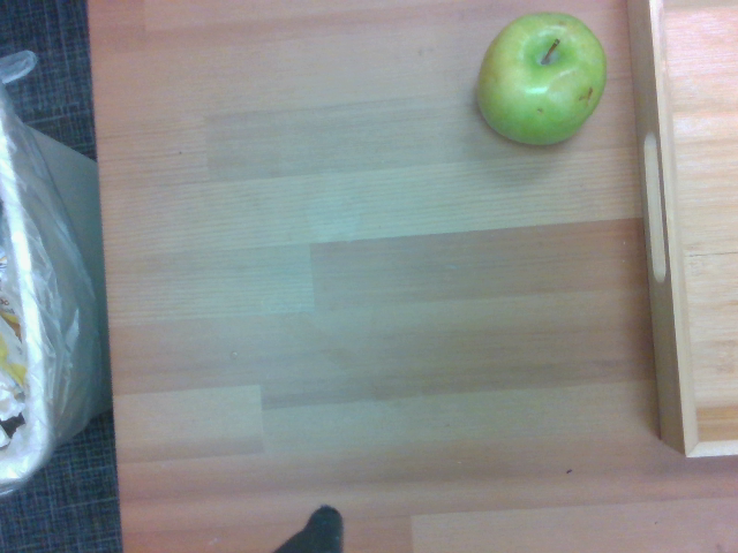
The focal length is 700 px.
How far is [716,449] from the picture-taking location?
15.13 inches

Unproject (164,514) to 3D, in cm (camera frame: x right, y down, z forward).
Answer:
(-12.5, 14.8, 42.6)

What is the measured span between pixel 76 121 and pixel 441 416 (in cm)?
86.8

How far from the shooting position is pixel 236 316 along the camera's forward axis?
1.413 ft

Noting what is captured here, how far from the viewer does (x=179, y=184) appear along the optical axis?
43.6 centimetres

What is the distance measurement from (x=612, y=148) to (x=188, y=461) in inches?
12.61

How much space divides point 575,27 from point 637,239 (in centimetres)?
13.1

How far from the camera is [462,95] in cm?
43.2

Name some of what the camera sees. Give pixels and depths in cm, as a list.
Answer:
- yellow-green apple (543, 77): 37.5 cm
- light wooden tray (675, 242): 38.8 cm

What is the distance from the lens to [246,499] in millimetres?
425

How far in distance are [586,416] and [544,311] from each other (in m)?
0.067

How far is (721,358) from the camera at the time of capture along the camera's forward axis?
41.8cm

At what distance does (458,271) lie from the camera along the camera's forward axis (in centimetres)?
42.7

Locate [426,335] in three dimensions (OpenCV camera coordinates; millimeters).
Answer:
(34, 40, 426)

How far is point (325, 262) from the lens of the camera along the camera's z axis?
1.413ft
